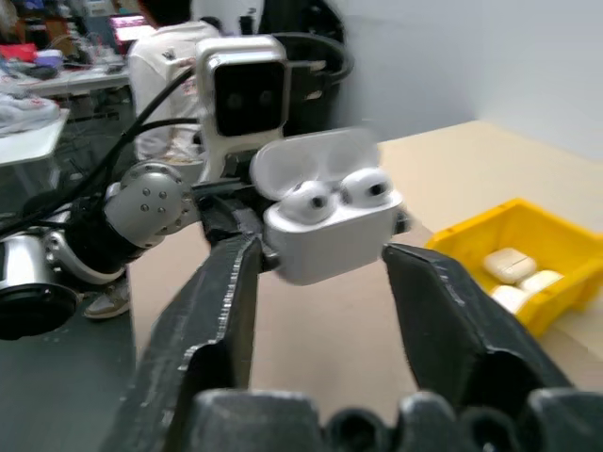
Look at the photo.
<question>Is the camera more than 60 inches away from the spot at (497, 127)?</question>
<answer>no</answer>
<question>The spot at (468, 128) or the spot at (480, 320): which one is nearer the camera?</question>
<answer>spot at (480, 320)</answer>
<question>Say which is nearer to the lens: the spot at (512, 275) or the spot at (286, 180).</question>
<answer>spot at (286, 180)</answer>
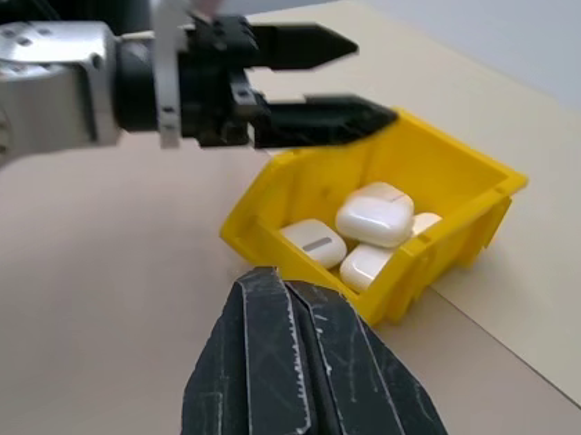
<question>Is the camera more than 23 inches away from the spot at (97, 126)?</question>
<answer>no</answer>
<question>The spot at (29, 64) or the spot at (418, 247): which one is nearer the camera?</question>
<answer>spot at (29, 64)</answer>
<question>Say which is nearer to the lens: the spot at (354, 424) or the spot at (489, 265).</question>
<answer>spot at (354, 424)</answer>
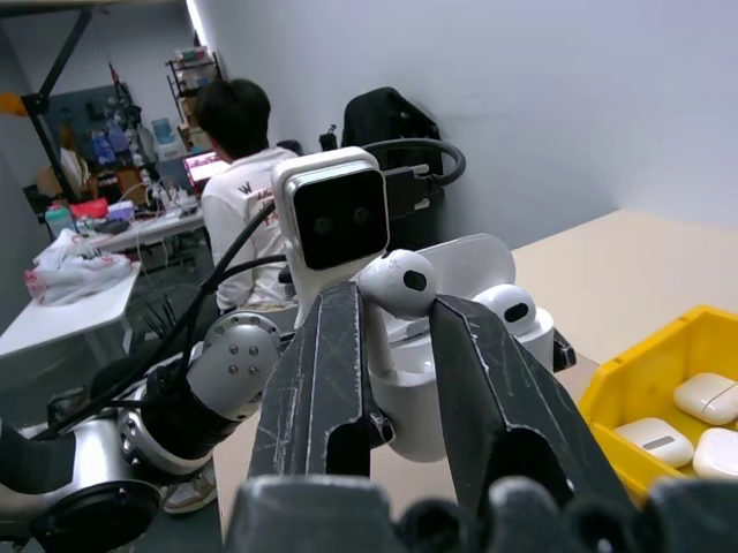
<question>Is the camera more than 1 inch away from the spot at (574, 427)?</question>
<answer>yes</answer>
<question>The spot at (629, 400) or the spot at (361, 380): which one is nearer the camera?</question>
<answer>spot at (361, 380)</answer>
<question>Say which is nearer to the lens: the spot at (120, 520) or the spot at (539, 365).</question>
<answer>spot at (539, 365)</answer>
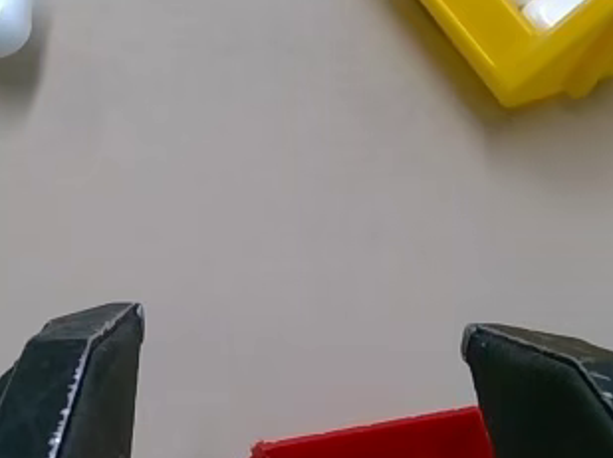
<question>Is the camera more than 28 inches away from the spot at (215, 60)?</question>
<answer>no</answer>
